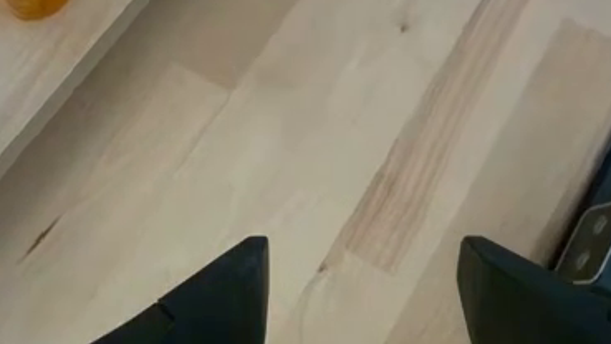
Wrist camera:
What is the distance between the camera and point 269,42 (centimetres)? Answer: Point 269,42 sits about 31.5 cm away.
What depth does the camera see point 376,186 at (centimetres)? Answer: Looks like 28.7 cm.
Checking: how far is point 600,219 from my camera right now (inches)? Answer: Somewhere near 9.5 in.
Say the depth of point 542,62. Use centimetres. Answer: Depth: 30.2 cm.
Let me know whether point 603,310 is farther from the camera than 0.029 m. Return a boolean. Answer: True
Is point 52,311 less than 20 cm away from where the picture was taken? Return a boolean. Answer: False
